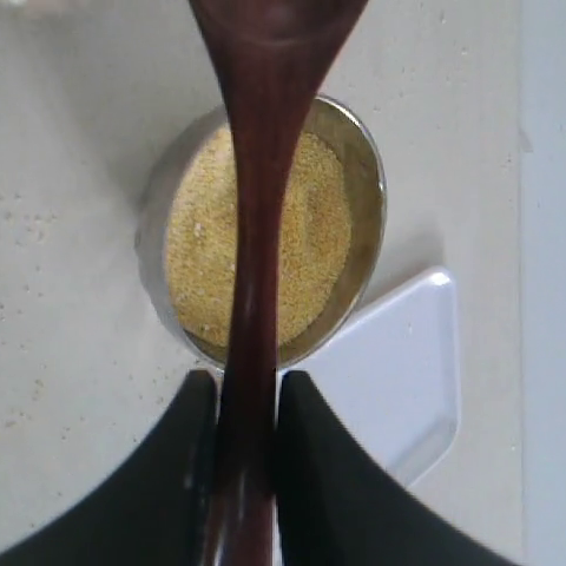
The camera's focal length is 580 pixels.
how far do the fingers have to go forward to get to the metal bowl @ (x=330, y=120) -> around 186 millimeters
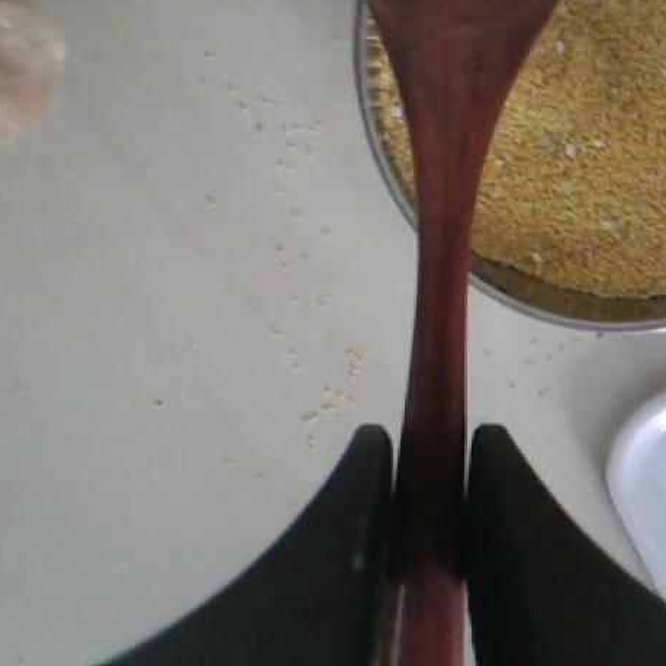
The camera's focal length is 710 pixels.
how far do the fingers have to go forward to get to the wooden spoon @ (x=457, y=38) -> around 15 millimeters
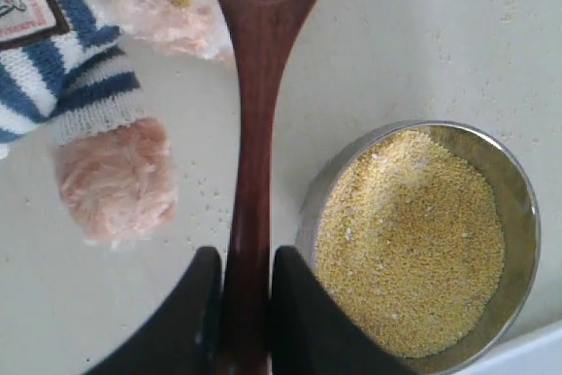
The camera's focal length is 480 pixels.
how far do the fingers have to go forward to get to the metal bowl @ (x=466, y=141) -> around 146 millimeters
